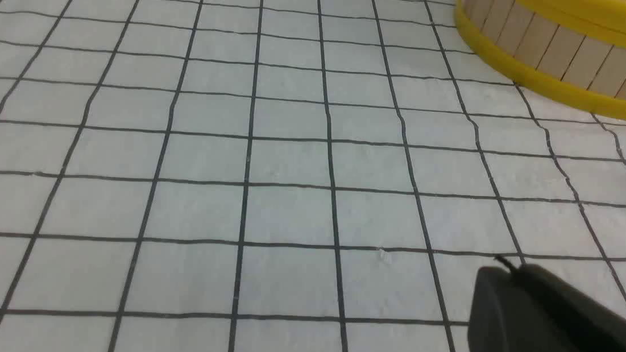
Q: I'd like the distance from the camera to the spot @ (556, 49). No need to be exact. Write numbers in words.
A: fourteen inches
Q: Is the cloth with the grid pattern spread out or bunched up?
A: The cloth is spread out flat over the surface.
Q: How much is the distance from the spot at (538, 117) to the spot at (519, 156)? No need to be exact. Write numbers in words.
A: two inches
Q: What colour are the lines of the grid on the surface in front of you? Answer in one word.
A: Black
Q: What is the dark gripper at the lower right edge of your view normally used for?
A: It is used for grasping and holding objects.
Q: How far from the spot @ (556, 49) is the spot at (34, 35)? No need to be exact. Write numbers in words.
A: fourteen inches
